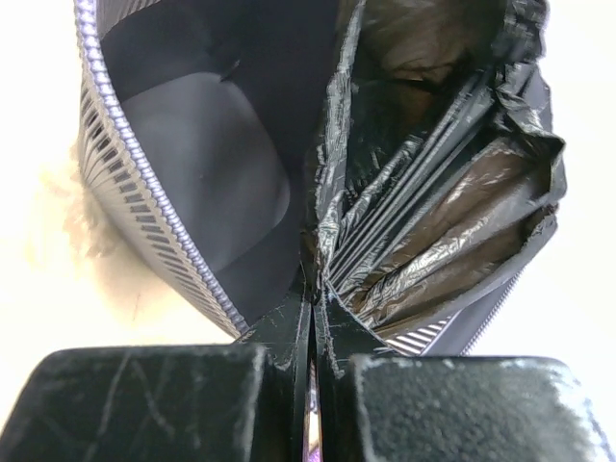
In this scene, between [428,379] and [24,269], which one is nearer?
[428,379]

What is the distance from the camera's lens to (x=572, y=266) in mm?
544

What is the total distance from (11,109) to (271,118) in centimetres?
24.1

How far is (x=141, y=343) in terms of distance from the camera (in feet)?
1.239

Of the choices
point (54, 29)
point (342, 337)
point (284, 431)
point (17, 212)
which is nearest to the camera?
point (284, 431)

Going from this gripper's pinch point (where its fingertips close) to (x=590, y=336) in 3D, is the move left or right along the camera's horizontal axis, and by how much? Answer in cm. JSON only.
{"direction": "right", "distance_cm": 38.7}

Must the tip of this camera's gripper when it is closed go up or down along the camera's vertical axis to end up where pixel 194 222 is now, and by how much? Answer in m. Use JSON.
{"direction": "up", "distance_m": 0.033}

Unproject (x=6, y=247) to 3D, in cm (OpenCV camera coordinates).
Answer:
(-25.7, 0.9, 31.0)

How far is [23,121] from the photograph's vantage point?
32.4 cm

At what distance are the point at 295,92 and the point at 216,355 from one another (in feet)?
1.285

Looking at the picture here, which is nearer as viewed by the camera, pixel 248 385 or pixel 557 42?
pixel 248 385

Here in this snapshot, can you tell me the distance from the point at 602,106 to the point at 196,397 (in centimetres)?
69.3

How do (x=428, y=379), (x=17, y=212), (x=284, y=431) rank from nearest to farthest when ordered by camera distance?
1. (x=428, y=379)
2. (x=284, y=431)
3. (x=17, y=212)

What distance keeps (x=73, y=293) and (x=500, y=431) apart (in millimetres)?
391

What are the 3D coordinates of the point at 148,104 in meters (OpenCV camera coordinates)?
(-0.172, -0.137, 0.387)

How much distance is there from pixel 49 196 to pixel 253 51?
0.236 meters

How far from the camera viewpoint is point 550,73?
1.874 feet

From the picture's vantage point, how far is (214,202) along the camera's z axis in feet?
1.417

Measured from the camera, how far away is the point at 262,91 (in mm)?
416

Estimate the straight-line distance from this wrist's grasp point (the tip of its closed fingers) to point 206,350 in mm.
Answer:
116

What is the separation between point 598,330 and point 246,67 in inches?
22.57

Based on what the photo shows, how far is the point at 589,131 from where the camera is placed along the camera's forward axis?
0.538 m

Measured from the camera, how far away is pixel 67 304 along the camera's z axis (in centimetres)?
33.7

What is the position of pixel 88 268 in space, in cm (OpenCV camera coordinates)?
(-21.2, 2.9, 35.0)

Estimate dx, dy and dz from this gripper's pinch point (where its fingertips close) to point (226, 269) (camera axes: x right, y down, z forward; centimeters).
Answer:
(-10.0, 1.9, 28.3)

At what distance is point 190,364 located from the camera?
3.3 cm

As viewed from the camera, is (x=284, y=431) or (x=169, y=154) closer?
(x=284, y=431)
